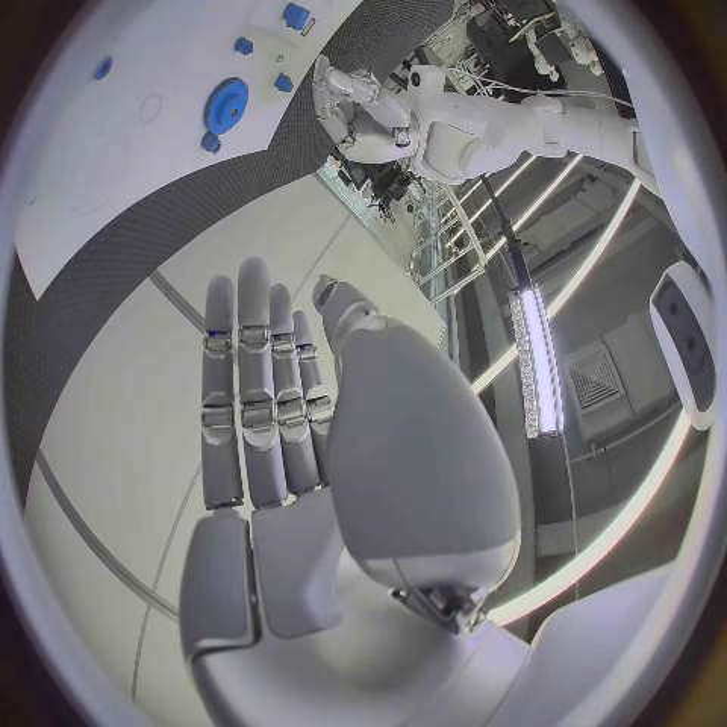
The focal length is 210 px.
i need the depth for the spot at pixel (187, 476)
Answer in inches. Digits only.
30.0

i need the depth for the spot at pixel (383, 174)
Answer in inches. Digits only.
61.3

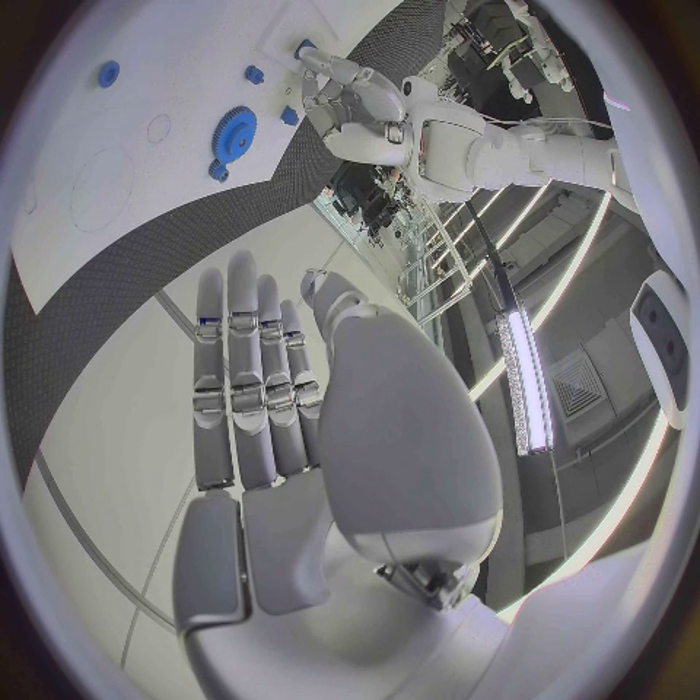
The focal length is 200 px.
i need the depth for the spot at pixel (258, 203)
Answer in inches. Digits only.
13.9

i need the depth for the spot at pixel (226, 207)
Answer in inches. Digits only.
10.5

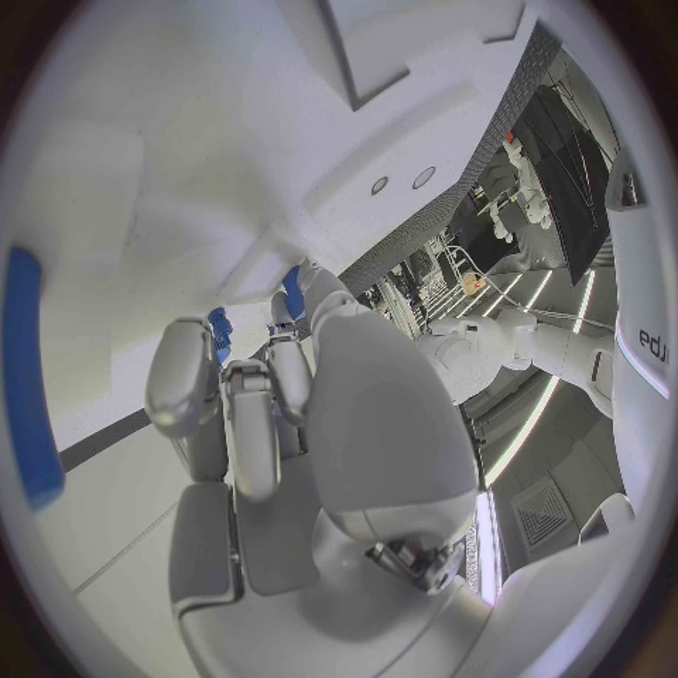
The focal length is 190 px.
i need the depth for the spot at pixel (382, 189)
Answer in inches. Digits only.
4.4

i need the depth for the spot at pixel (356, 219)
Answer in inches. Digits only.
5.1

